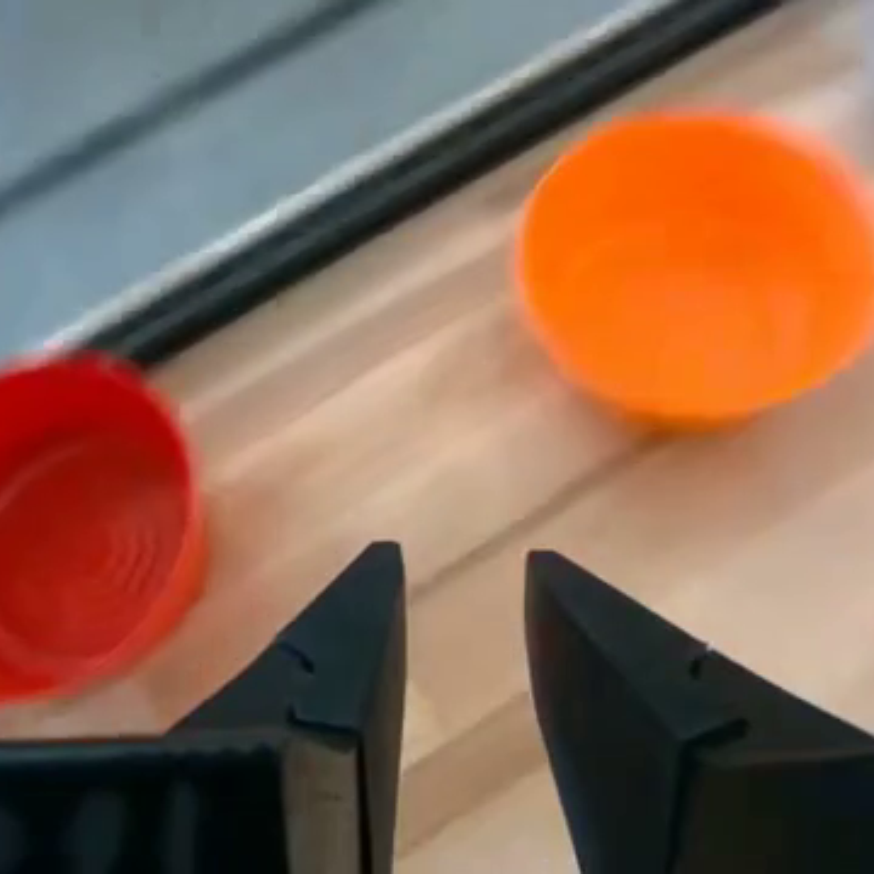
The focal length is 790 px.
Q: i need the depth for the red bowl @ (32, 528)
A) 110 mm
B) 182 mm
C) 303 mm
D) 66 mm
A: C
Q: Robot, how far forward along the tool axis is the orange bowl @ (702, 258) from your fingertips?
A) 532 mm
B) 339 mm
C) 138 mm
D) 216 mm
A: D
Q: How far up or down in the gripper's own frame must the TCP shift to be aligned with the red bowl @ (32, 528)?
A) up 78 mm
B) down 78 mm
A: B
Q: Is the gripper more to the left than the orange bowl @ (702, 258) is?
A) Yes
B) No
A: A
